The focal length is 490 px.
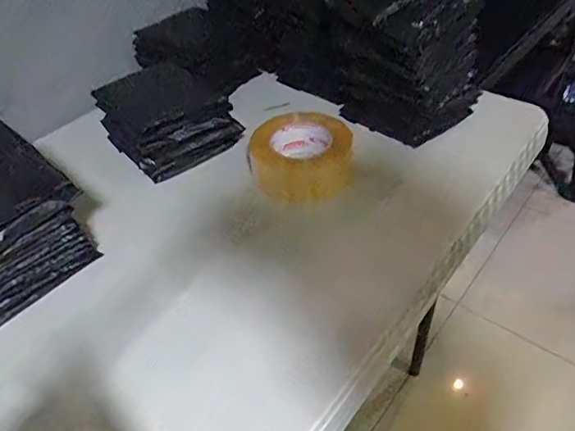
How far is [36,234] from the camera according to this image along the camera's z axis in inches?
19.33

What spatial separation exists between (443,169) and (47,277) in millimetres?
555

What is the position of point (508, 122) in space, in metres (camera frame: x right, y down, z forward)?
(0.323, -0.136, 0.723)

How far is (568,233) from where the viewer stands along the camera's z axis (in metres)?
1.497

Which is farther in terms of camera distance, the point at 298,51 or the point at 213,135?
the point at 298,51

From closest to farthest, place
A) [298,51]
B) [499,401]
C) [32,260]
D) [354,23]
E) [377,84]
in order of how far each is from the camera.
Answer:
[32,260]
[354,23]
[377,84]
[298,51]
[499,401]

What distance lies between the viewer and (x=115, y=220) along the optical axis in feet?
2.283

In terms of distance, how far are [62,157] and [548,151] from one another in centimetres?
153.7

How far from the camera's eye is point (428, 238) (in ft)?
2.533

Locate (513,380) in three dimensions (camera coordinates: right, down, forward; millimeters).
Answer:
(568, 416, 1246)

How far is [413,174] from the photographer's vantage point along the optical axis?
0.746m

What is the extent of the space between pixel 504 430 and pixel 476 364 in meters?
0.162

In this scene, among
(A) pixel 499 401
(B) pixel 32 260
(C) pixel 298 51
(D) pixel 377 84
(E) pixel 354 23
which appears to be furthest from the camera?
(A) pixel 499 401

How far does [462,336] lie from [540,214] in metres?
0.531

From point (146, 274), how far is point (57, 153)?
0.676ft

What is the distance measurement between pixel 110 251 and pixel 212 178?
177 mm

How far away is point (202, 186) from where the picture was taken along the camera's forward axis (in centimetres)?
72.1

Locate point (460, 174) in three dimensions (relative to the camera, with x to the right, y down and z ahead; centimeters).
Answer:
(26.3, -6.3, 75.1)

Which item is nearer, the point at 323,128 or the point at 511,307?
the point at 323,128

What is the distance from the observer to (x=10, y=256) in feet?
1.588

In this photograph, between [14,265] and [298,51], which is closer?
[14,265]

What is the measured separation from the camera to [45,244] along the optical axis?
1.668 feet

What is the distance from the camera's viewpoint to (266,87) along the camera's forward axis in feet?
2.702
